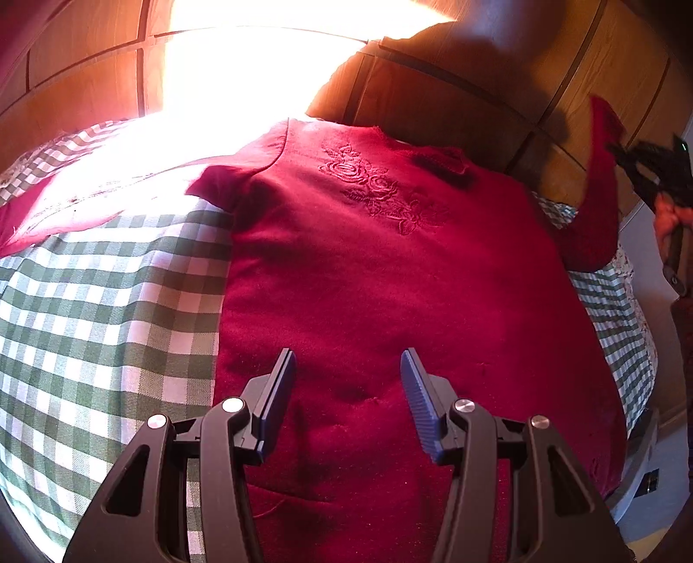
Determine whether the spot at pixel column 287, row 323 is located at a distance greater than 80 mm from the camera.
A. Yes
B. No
A.
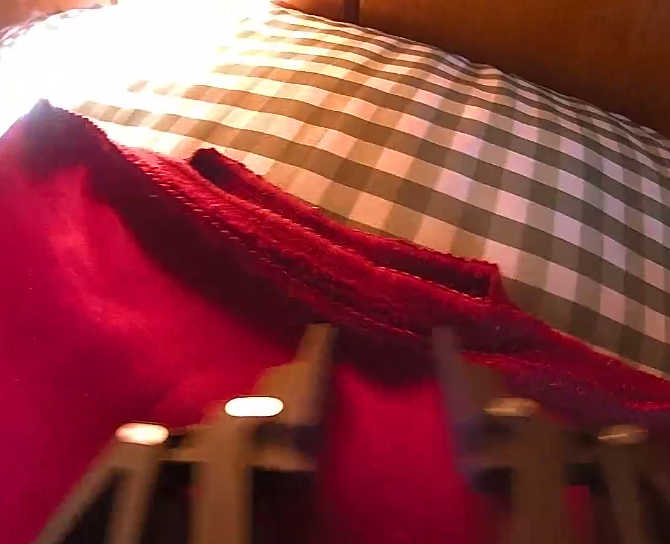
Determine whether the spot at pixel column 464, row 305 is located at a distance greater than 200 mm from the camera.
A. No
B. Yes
A.
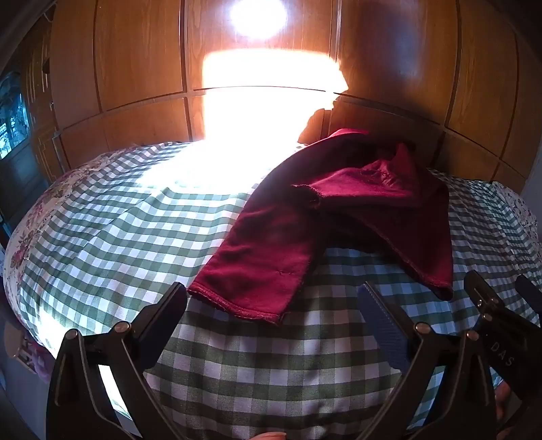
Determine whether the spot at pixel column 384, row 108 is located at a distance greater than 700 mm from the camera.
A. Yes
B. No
B.
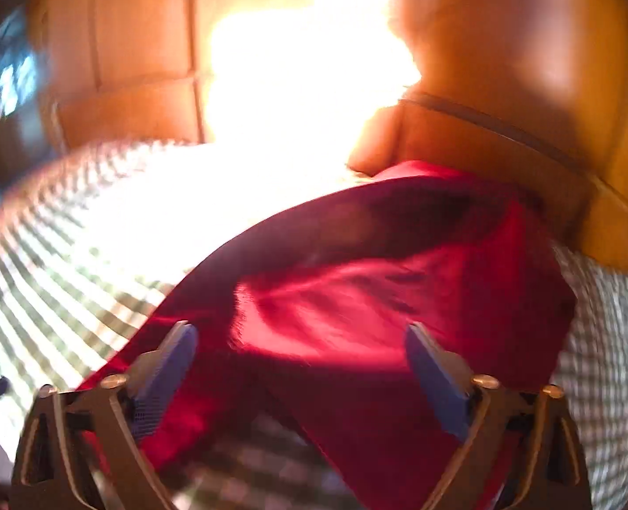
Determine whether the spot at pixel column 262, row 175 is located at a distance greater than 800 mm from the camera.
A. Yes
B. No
B.
